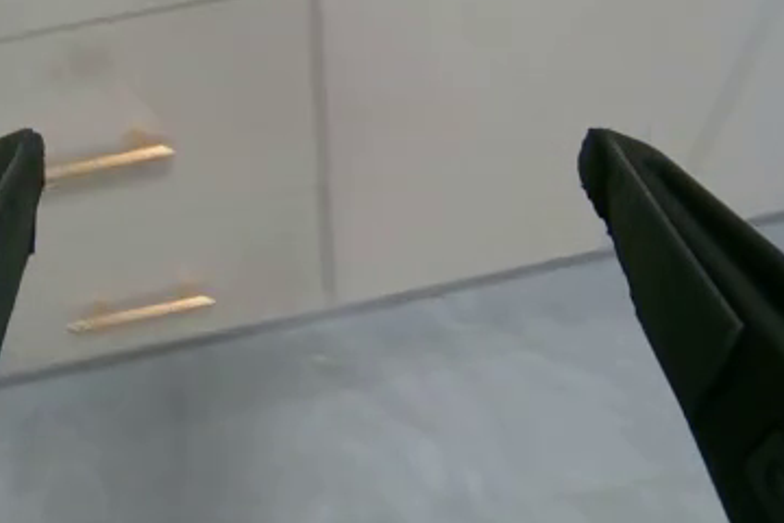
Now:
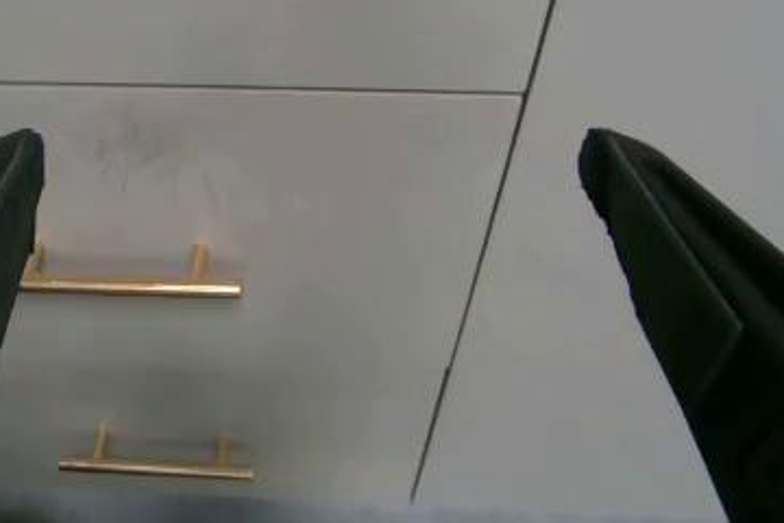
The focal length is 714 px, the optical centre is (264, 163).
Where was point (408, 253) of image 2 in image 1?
[276, 103]
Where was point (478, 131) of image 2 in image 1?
[292, 12]
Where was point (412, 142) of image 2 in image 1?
[257, 27]
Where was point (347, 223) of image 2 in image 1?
[233, 90]
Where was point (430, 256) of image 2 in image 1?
[290, 102]
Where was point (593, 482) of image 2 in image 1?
[455, 263]
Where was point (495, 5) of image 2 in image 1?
out of view
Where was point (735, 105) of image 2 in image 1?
out of view
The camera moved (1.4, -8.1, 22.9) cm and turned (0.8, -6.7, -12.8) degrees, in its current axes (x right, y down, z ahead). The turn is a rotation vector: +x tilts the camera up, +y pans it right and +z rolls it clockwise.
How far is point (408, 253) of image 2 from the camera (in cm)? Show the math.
Match in image 1: (276, 103)
Lens distortion: small
Without the rotation = (276, 103) rotated by (-0.8, 6.7, 12.8) degrees = (371, 126)
Parallax in y = 126 - 253 = -127 px
Pixels from centre = 126 - 163 = -37 px
Depth = (focal length * move down - pixels from centre * move ahead) / parallax = (714 * (-8.1) - (-37) * 22.9) / (-127) = (-5783.4 - (-847.3)) / (-127) = -4936.1 / (-127) = 38.9 cm
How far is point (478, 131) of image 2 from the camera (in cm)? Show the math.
Match in image 1: (292, 12)
Lens distortion: small
Without the rotation = (292, 12) rotated by (-0.8, 6.7, 12.8) degrees = (408, 40)
Parallax in y = 40 - 131 = -91 px
Pixels from centre = 40 - 163 = -123 px
Depth = (focal length * move down - pixels from centre * move ahead) / parallax = (714 * (-8.1) - (-123) * 22.9) / (-91) = (-5783.4 - (-2816.7)) / (-91) = -2966.7 / (-91) = 32.6 cm
